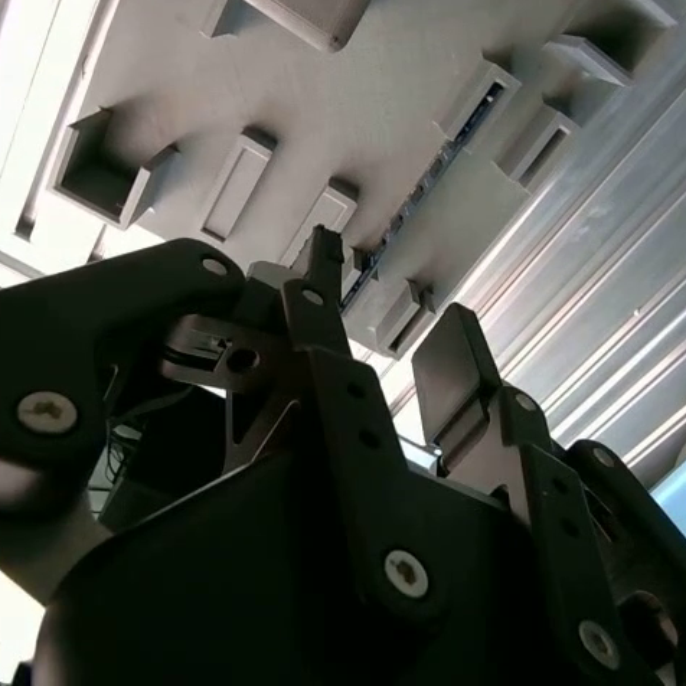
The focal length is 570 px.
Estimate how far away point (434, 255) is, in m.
0.306
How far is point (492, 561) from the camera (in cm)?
8.3
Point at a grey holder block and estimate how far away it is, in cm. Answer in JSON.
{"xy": [572, 48], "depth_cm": 22.4}
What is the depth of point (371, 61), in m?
0.257
